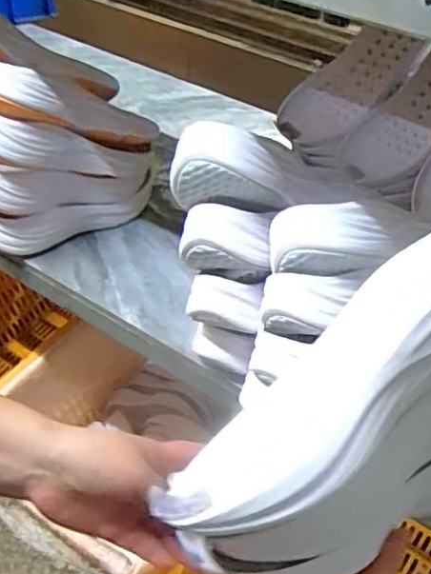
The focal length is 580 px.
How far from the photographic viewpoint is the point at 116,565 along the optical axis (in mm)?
872

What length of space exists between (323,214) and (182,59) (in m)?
1.889

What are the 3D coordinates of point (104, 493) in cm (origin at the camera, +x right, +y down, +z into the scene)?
(-7.2, 13.7, 38.0)

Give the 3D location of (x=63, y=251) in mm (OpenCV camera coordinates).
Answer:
(-189, -40, 781)

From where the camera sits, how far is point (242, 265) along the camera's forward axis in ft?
1.682

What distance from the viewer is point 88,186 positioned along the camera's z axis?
2.586 ft

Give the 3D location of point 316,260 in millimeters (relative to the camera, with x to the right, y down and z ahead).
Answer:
(82, -20, 463)

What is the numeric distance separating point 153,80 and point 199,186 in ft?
3.026

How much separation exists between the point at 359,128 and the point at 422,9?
0.540 m

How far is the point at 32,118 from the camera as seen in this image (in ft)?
2.307

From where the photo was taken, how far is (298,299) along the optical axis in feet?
1.545

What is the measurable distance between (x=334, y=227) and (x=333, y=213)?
13 mm

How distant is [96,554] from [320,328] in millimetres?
637

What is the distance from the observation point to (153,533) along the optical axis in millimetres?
399

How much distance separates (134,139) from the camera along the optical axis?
31.85 inches

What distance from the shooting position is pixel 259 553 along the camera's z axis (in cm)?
35.1

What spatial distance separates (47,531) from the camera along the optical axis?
1.024 m
